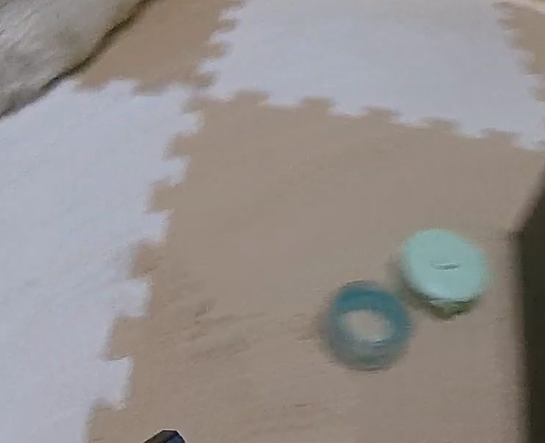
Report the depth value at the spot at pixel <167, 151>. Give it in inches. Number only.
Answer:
13.6
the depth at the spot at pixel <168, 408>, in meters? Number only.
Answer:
0.232
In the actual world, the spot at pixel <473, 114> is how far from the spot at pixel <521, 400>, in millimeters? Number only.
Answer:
241
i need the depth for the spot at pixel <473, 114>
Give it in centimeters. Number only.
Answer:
40.5
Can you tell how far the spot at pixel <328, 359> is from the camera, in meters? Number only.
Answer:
0.254
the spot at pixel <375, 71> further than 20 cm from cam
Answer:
Yes.
